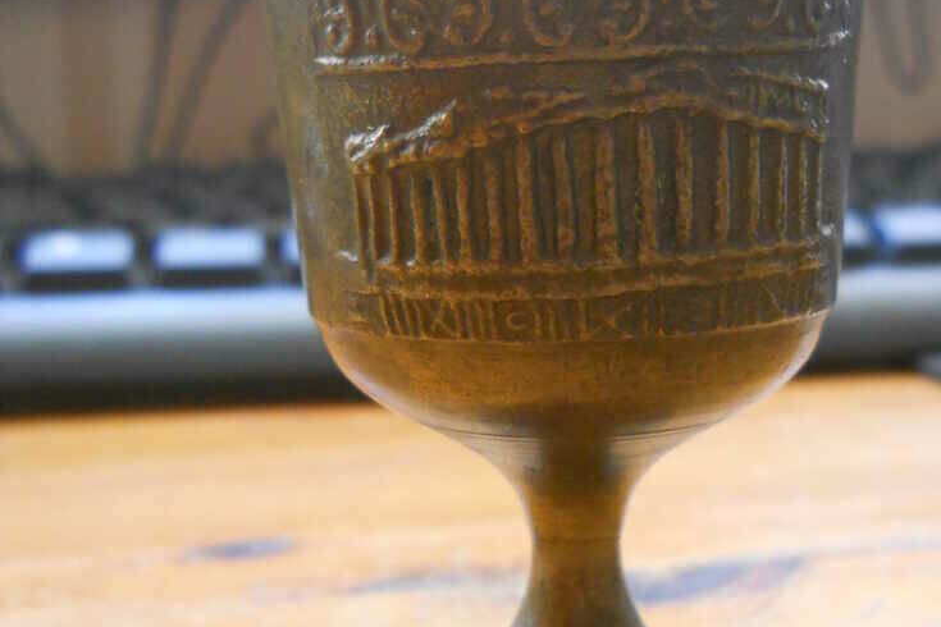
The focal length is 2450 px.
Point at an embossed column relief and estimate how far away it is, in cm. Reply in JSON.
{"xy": [597, 124], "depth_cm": 19.0}
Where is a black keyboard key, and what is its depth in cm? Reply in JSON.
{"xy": [76, 260], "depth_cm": 34.5}
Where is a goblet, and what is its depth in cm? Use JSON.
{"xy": [570, 232], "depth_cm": 19.2}
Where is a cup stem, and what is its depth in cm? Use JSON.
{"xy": [576, 593], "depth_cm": 21.5}
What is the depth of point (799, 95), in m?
0.199
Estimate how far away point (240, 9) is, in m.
0.428
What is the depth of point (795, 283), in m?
0.203
